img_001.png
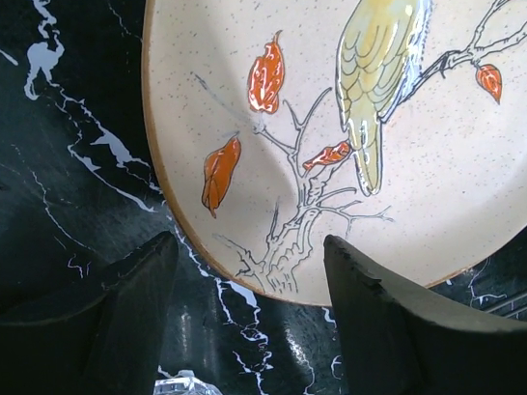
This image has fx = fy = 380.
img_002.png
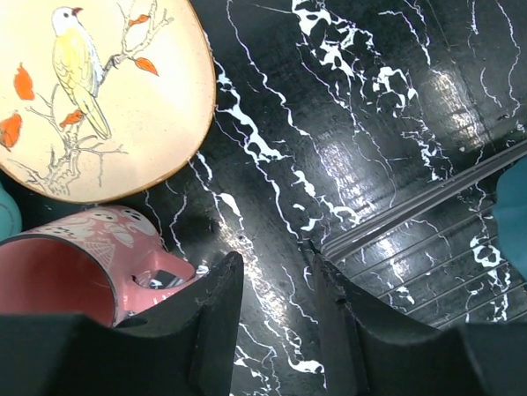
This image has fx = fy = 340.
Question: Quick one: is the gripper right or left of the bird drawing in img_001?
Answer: Left.

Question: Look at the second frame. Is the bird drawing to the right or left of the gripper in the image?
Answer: Left.

